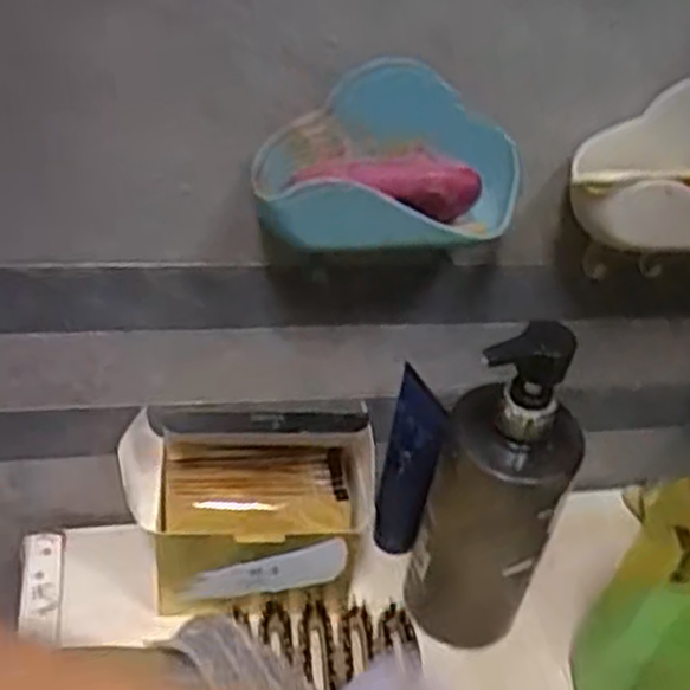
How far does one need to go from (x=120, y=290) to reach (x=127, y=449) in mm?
83

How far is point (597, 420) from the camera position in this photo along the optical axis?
590 mm

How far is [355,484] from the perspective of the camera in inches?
20.57

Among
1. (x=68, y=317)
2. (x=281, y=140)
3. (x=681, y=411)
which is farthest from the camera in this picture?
(x=681, y=411)

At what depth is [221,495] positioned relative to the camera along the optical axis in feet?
1.712

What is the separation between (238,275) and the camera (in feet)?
1.534

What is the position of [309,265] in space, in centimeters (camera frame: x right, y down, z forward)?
(-1.8, -4.0, 46.9)

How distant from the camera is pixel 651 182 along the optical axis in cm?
41.7

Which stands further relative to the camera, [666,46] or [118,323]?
[118,323]

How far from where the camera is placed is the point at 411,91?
0.409 metres

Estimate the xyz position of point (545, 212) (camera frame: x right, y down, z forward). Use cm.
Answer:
(10.3, -6.8, 47.5)

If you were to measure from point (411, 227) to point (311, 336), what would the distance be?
114 millimetres

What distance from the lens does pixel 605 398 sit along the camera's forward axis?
1.879 ft

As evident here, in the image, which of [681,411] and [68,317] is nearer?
[68,317]

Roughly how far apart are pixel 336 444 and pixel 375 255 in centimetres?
13.1

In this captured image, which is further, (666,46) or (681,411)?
(681,411)

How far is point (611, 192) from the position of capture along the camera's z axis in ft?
1.388

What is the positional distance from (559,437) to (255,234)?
0.581 ft

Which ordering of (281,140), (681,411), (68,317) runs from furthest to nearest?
1. (681,411)
2. (68,317)
3. (281,140)

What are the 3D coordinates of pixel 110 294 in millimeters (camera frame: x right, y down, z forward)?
(-115, -25, 460)

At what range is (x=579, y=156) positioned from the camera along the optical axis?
450mm

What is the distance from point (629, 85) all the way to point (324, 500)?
0.890 feet

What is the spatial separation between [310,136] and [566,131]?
0.411 ft
